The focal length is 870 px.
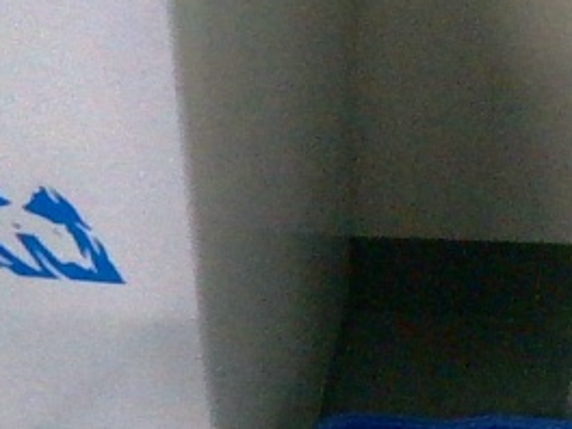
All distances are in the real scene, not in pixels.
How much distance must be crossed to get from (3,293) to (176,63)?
0.145 metres

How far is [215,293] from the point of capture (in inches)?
16.22

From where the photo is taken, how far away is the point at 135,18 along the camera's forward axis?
33.7cm

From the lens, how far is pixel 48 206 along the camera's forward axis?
382mm

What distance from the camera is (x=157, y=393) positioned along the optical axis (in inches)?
16.51

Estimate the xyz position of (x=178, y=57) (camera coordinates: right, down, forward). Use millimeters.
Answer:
(-41, -60, 344)

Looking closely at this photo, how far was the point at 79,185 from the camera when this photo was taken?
1.227ft

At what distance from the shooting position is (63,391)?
427 mm

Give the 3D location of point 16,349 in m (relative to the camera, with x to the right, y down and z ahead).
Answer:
(-0.130, 0.066, 0.419)

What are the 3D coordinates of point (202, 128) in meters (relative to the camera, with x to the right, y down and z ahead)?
(-0.035, -0.036, 0.375)

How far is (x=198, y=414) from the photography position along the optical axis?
0.421 meters

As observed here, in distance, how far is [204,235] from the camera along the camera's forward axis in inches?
15.25

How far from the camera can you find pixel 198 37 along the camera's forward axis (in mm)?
363
